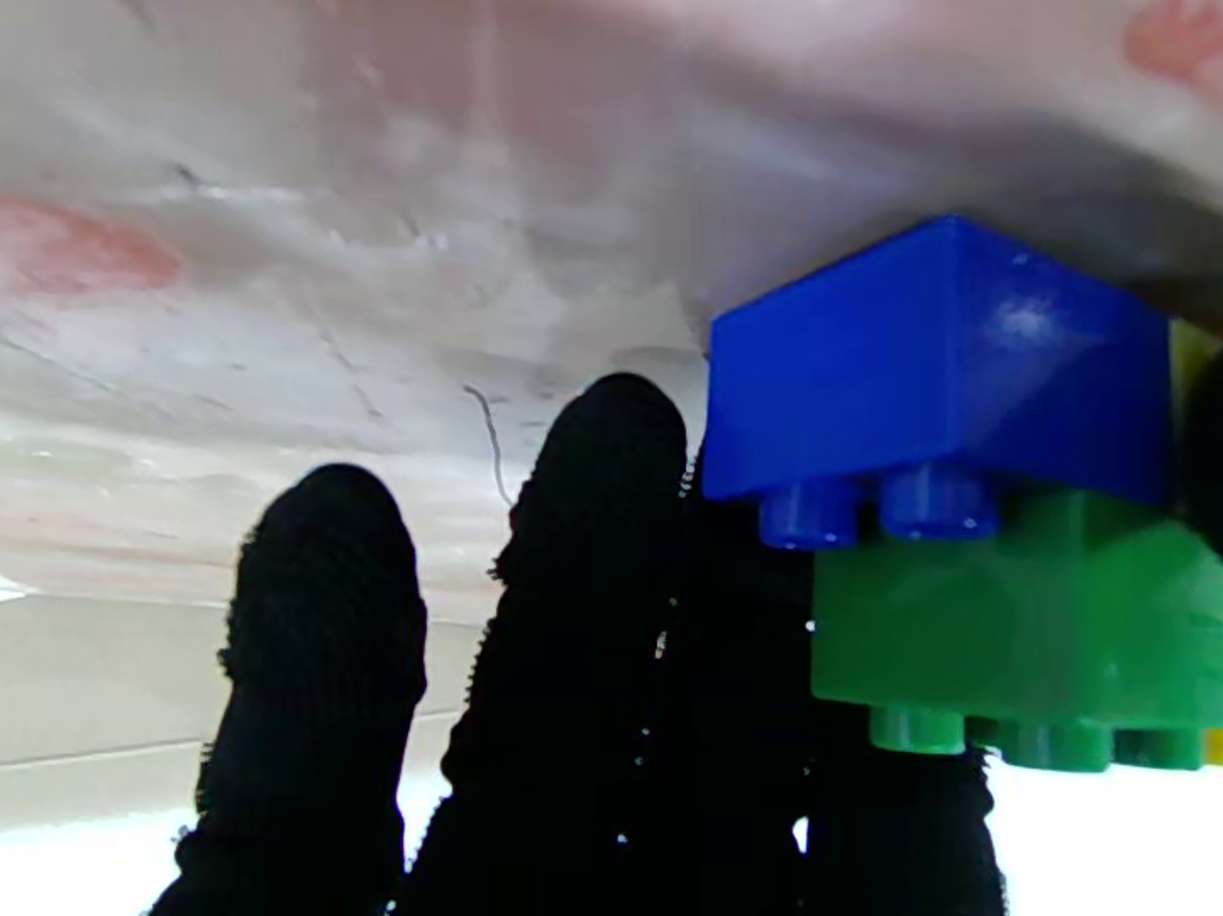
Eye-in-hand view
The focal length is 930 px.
Sweeping your gaze down the frame from its upper edge, which would you notice first, the blue brick @ (939, 376) or the green brick @ (1066, 630)?
Options: the blue brick | the green brick
the blue brick
Suppose the picture is shown in a mirror. Does the green brick @ (1066, 630) then appear on the left?
Options: yes | no
yes
Measuring distance in pixels from the image's bottom edge, which of the blue brick @ (939, 376) or the green brick @ (1066, 630) is farther?
Options: the blue brick | the green brick
the blue brick
